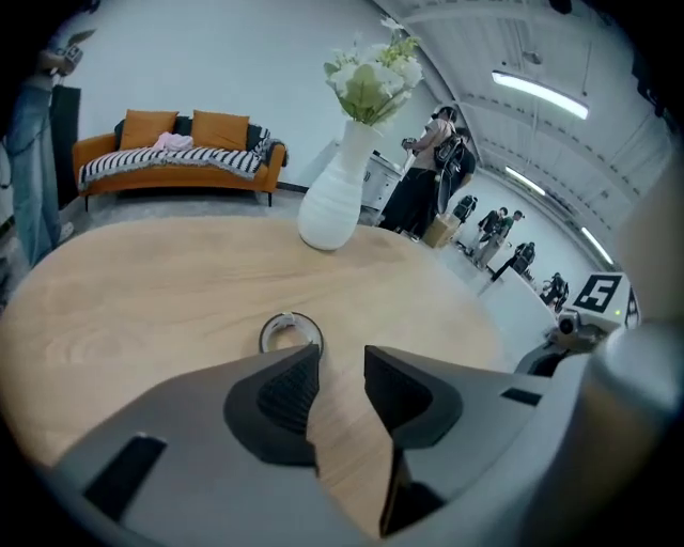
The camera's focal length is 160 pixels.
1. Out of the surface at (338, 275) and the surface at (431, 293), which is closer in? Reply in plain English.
When the surface at (338, 275) and the surface at (431, 293) are compared by distance to the camera, the closer is the surface at (338, 275).
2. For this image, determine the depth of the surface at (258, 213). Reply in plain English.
The range from the camera to the surface at (258, 213) is 118.7 centimeters.
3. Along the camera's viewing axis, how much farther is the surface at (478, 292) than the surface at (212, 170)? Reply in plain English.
The depth gap between the surface at (212, 170) and the farther surface at (478, 292) is 111.3 centimeters.
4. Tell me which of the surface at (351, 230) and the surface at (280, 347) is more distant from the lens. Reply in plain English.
Of the surface at (351, 230) and the surface at (280, 347), the one farther from the camera is the surface at (351, 230).
